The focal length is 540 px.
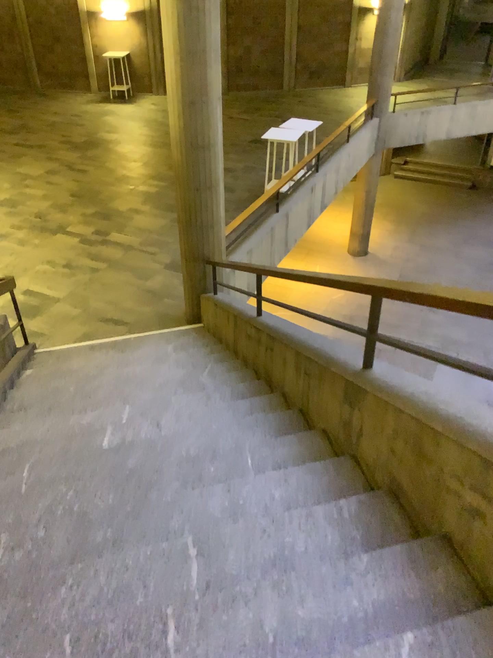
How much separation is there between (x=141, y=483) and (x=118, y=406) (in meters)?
1.29

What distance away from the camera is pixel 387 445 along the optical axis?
213cm

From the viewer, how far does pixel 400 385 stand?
7.21 ft

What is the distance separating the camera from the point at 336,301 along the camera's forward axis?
2.76 metres

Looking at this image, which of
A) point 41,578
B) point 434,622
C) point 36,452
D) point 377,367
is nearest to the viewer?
point 434,622

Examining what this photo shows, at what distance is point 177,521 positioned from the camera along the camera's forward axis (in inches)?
85.4

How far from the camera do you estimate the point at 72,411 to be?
3.76 metres

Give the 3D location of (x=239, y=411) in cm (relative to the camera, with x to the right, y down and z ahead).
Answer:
(-4, 55, 338)

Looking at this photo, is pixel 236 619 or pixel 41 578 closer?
pixel 236 619

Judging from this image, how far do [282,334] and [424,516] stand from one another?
1638mm

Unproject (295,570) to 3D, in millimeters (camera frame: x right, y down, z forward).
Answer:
(164, 820, 1793)

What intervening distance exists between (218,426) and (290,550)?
4.22 ft

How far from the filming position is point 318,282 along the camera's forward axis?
259 centimetres

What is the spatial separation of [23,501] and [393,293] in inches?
74.7

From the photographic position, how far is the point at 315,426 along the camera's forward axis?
2941mm

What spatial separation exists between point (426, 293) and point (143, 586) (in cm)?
135

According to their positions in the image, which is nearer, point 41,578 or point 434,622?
point 434,622

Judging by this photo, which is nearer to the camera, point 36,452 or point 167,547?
point 167,547

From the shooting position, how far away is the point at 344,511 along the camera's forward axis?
6.88 feet

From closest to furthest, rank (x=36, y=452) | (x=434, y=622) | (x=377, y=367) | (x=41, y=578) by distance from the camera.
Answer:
(x=434, y=622) < (x=41, y=578) < (x=377, y=367) < (x=36, y=452)

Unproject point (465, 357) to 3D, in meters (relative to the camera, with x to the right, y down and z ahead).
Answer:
(0.75, 0.12, 1.85)

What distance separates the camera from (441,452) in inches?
68.7

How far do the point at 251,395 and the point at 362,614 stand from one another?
212cm
